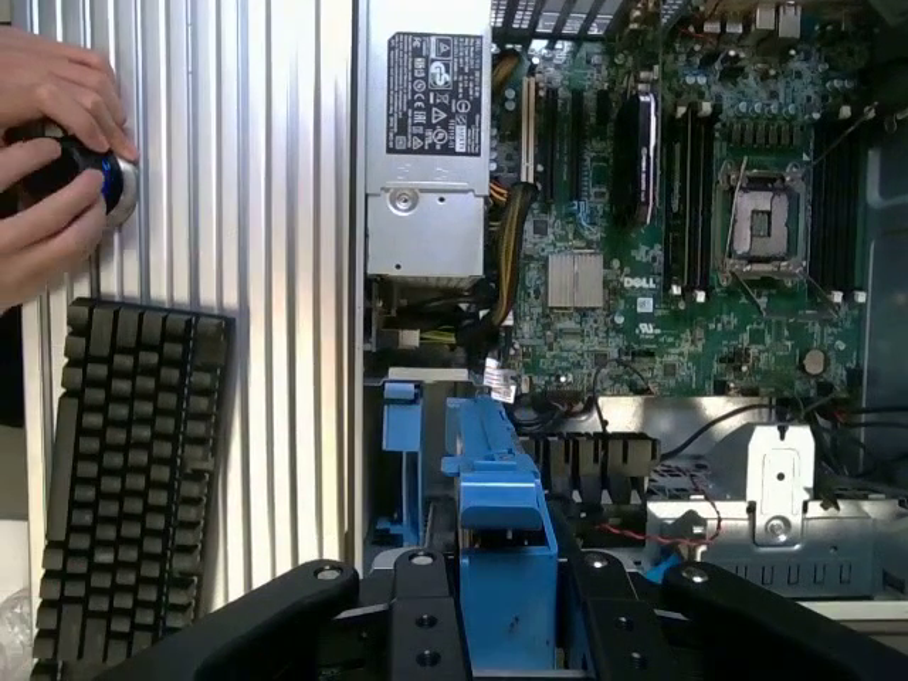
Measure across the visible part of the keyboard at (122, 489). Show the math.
Physical size ≈ 12.0 cm
Opposite edges: (52, 482), (207, 498)
Size in the image = sqrt((207 - 52)^2 + (498 - 482)^2) = 156 px
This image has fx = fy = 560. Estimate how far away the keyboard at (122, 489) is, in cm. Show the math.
Distance from the camera = focal length * physical size / size in the image = 560 * 12.0 / 156 = 43.1 cm
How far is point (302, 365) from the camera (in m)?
0.471
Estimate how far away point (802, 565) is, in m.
0.390
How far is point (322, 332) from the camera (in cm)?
47.0
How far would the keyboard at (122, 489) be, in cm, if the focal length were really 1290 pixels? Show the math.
Distance from the camera = focal length * physical size / size in the image = 1290 * 12.0 / 156 = 99.2 cm
